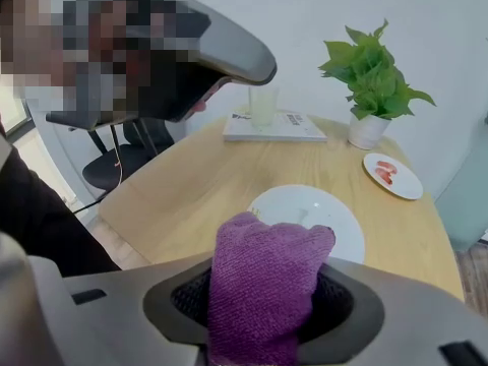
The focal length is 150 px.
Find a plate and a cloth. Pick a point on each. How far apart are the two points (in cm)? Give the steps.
Plate: pixel (310, 218), depth ~ 19.7 cm
Cloth: pixel (262, 285), depth ~ 6.4 cm
Difference across the image ~ 6.1 cm
Depth difference = 19.7 - 6.4 = 13.3 cm
Straight-line distance = sqrt(difference across the image**2 + depth difference**2) = sqrt(6.1**2 + 13.3**2) = 14.6 cm
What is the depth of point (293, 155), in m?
0.324
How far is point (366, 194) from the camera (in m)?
0.246
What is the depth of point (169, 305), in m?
0.042
